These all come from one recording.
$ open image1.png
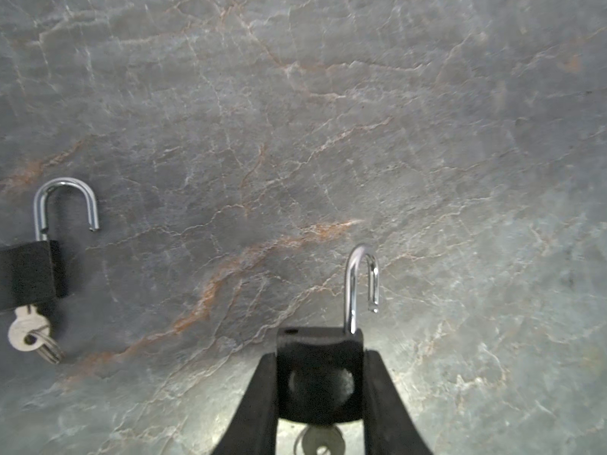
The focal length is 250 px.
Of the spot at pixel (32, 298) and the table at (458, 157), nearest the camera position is the spot at pixel (32, 298).
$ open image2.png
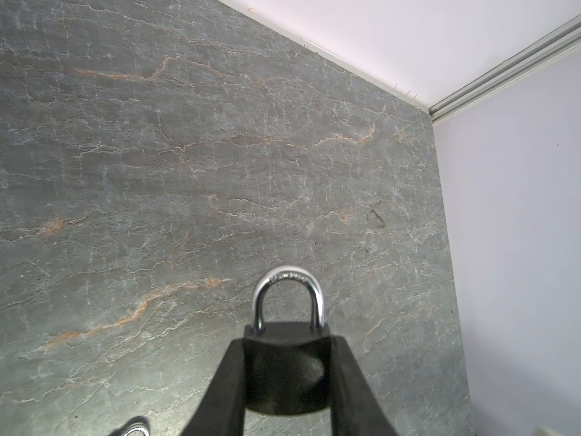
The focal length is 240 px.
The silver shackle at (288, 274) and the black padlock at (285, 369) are 1.2 in apart.
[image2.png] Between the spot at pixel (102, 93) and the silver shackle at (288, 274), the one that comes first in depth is the silver shackle at (288, 274).
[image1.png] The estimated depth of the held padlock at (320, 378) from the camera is 3.4 in.
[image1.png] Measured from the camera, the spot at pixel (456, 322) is 6.4 in away.
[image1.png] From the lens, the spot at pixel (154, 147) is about 6.0 in away.
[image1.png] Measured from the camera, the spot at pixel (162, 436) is 5.4 in away.
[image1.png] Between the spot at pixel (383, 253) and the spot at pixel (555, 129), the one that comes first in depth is the spot at pixel (383, 253).
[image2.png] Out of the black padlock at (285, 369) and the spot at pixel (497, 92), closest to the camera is the black padlock at (285, 369).
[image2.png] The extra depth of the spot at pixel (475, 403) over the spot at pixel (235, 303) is 7.7 in.
